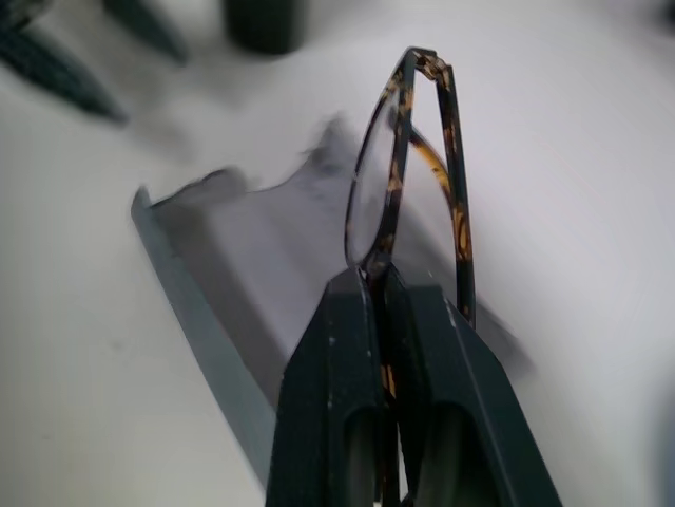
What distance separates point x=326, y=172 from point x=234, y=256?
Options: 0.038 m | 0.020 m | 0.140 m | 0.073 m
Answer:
0.073 m
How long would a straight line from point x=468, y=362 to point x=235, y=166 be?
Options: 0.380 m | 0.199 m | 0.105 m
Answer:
0.199 m
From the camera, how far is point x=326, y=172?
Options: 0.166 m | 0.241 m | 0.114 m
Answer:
0.241 m
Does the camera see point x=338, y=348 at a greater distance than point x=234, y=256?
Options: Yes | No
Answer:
No
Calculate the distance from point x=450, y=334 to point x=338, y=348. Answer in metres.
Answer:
0.018 m
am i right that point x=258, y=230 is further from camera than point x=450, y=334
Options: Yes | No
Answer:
Yes
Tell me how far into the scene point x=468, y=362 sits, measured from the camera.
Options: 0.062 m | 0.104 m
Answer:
0.062 m
